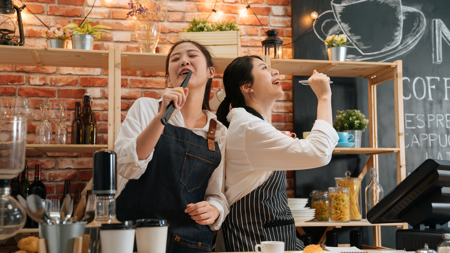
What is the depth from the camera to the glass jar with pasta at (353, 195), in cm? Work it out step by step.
Edge pixels: (342, 177), (360, 219)
Physical size across the line of sight: about 28.1 cm
Size in pixels = sqrt((360 - 342)^2 + (219 - 177)^2) = 46 px
Focal length: about 380 px
Distance = focal length * physical size / size in pixels = 380 * 28.1 / 46 = 232.1 cm
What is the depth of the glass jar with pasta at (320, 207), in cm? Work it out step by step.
Edge pixels: (318, 190), (320, 221)
Physical size across the line of sight: about 18.4 cm
Size in pixels = sqrt((320 - 318)^2 + (221 - 190)^2) = 31 px
Distance = focal length * physical size / size in pixels = 380 * 18.4 / 31 = 225.5 cm
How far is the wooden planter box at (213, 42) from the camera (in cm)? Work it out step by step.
Edge pixels: (179, 39), (240, 39)
Physical size across the line of sight: about 34.9 cm
Size in pixels = 240 - 179 = 61 px
Distance = focal length * physical size / size in pixels = 380 * 34.9 / 61 = 217.4 cm
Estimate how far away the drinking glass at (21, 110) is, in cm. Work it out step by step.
Edge pixels: (27, 97), (27, 124)
Physical size across the line of sight: about 15.0 cm
Size in pixels = 124 - 97 = 27 px
Distance = focal length * physical size / size in pixels = 380 * 15.0 / 27 = 211.1 cm
